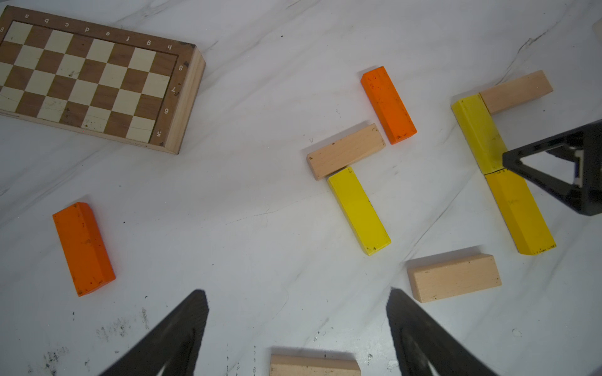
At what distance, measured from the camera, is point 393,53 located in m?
0.280

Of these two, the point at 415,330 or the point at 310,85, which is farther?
the point at 310,85

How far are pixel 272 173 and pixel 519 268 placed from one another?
0.970 feet

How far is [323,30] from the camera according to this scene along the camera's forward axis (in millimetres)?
286

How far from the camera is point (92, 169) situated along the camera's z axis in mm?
250

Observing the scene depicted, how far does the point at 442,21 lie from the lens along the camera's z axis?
0.948 feet

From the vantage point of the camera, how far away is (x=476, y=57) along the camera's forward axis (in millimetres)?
280

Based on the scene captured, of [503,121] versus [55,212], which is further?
[503,121]

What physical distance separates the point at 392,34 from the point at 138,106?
0.326 meters

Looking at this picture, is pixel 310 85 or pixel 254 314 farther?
pixel 310 85

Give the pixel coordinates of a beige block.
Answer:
[314,366]

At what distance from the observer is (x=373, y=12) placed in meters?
0.291

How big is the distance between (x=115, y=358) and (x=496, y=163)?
17.96 inches

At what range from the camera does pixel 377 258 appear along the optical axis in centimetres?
23.5

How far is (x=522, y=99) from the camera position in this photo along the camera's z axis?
25.4 centimetres

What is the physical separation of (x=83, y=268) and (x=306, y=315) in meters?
0.236

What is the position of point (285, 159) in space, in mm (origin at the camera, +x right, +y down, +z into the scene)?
(-16, -26, 254)

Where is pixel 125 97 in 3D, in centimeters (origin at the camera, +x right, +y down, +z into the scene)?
(-19.2, -8.8, 23.4)
